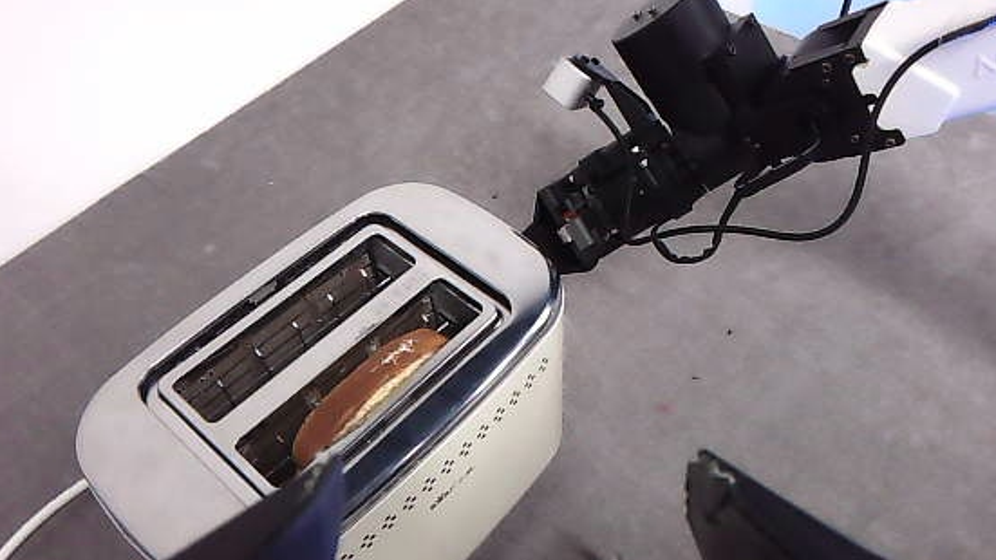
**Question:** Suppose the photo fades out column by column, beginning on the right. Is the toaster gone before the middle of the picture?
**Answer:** no

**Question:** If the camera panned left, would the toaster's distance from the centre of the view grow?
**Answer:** no

